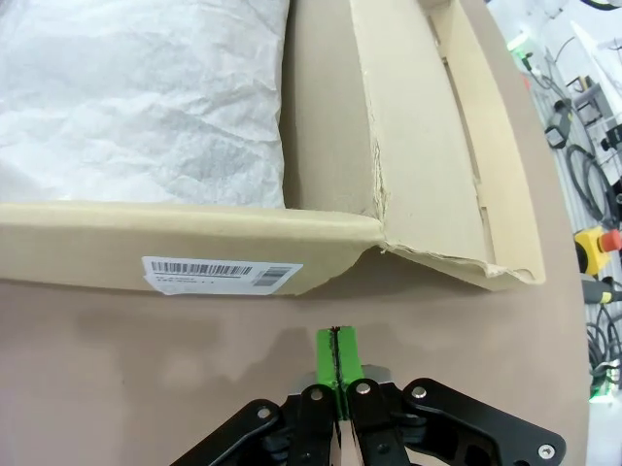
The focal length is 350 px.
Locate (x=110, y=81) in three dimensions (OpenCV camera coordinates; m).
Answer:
(-0.088, -0.068, 0.124)

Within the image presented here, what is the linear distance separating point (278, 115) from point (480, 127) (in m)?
0.214

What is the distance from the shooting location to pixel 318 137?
0.493ft

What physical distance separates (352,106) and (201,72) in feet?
0.240

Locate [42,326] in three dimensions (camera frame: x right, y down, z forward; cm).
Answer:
(-15.5, 5.0, 15.5)

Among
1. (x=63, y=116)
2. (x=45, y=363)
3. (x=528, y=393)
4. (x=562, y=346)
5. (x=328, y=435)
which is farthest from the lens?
(x=562, y=346)

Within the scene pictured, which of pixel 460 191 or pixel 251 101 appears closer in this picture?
pixel 251 101

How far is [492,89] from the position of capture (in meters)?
0.288

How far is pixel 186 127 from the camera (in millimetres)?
137

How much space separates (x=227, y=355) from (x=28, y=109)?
16.4 cm

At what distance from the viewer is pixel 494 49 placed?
390mm

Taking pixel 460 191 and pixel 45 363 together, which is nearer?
pixel 45 363

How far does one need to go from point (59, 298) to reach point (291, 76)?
7.51 inches

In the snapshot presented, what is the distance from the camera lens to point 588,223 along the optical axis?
59.8 cm

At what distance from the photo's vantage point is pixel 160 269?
0.107 meters

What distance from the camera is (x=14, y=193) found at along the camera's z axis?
0.331 feet

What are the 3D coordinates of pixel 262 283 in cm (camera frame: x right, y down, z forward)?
(-1.9, 1.7, 13.3)

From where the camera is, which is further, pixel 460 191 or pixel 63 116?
pixel 460 191

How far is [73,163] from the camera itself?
4.50 inches

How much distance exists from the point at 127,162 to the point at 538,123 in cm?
45.8

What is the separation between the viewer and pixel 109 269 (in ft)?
0.357

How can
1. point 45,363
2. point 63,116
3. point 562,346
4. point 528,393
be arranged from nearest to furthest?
point 63,116 < point 45,363 < point 528,393 < point 562,346

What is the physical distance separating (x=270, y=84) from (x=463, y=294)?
0.204m
